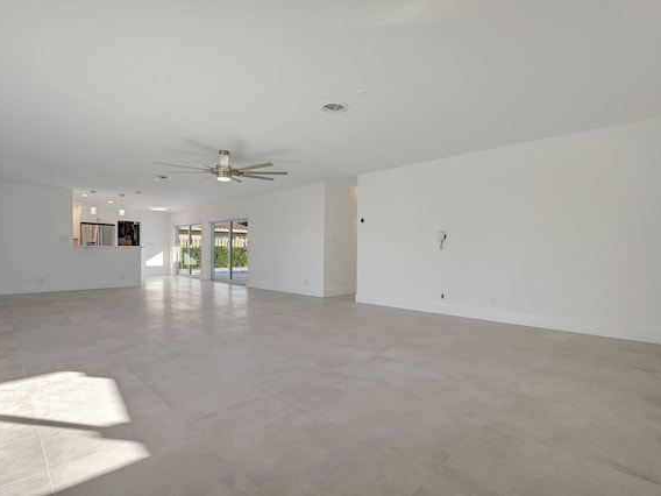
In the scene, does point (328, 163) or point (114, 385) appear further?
point (328, 163)

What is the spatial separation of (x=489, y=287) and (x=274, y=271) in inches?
226

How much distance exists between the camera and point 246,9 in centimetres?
229

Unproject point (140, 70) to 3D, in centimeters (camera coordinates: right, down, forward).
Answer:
(-166, -155, 304)

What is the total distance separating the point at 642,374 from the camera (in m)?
3.18

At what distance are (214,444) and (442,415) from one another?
147 centimetres

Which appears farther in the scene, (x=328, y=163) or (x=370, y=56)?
(x=328, y=163)

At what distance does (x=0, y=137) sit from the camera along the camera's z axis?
491 cm

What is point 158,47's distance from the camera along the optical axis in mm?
2685

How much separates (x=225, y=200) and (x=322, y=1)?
982 cm

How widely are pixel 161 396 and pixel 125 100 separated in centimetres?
298

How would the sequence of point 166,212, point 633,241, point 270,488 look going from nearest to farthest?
1. point 270,488
2. point 633,241
3. point 166,212

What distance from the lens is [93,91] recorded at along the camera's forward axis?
135 inches

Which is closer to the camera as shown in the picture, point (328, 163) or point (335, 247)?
point (328, 163)

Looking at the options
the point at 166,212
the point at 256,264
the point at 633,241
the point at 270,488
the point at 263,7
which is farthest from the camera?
the point at 166,212

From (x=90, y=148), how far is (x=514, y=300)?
6.94 metres

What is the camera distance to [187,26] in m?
2.44

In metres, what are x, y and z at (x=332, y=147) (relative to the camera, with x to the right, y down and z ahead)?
(0.03, -1.55, 5.38)

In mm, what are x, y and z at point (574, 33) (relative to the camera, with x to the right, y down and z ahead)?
(1764, -1554, 2536)

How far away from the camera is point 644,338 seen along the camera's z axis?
425 centimetres

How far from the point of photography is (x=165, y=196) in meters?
10.2

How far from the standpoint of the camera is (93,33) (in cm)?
251

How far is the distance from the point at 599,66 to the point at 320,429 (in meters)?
3.68
